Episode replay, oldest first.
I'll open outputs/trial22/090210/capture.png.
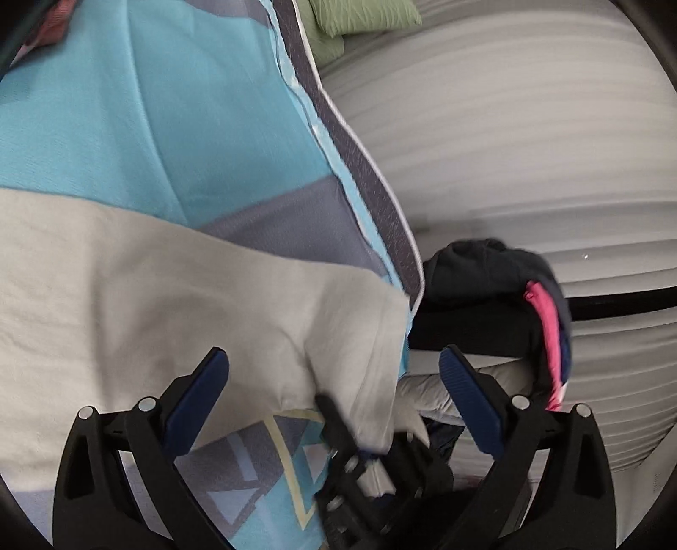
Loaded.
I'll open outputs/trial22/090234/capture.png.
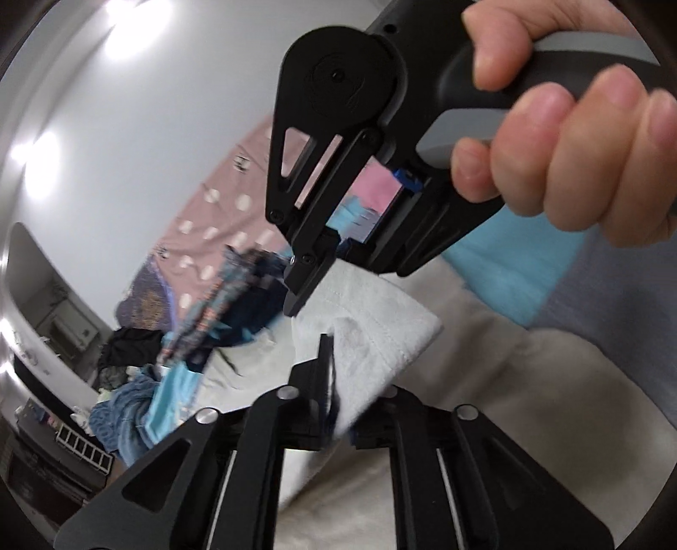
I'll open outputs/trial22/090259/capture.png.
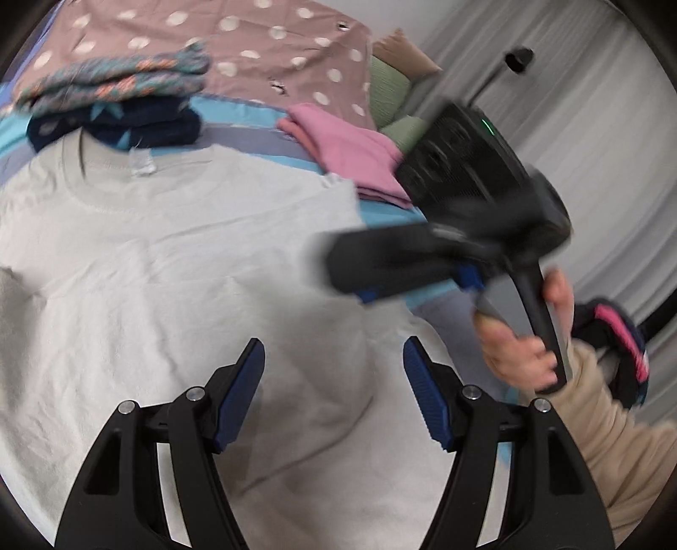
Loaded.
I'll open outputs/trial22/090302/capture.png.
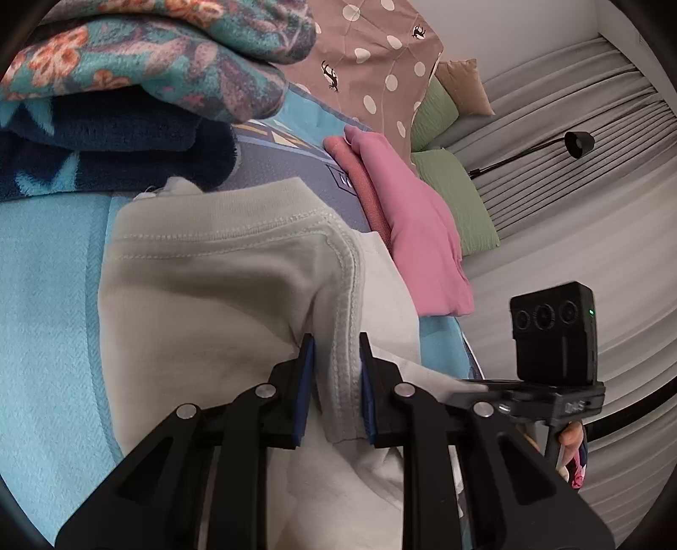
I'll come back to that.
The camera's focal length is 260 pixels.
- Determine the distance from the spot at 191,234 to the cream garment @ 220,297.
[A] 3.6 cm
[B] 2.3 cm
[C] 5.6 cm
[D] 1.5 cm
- A
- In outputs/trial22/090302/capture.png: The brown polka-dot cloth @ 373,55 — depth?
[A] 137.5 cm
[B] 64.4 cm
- B
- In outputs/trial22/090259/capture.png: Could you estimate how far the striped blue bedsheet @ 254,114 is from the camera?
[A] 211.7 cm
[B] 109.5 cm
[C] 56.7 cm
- C
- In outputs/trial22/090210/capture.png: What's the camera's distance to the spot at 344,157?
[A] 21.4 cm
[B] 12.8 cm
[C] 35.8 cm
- C
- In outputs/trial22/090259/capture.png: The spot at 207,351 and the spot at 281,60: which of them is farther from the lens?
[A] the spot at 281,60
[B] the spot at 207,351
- A
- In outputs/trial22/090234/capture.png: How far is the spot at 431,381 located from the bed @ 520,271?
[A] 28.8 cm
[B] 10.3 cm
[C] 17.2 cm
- B
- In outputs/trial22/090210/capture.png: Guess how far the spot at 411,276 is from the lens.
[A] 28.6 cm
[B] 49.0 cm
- B
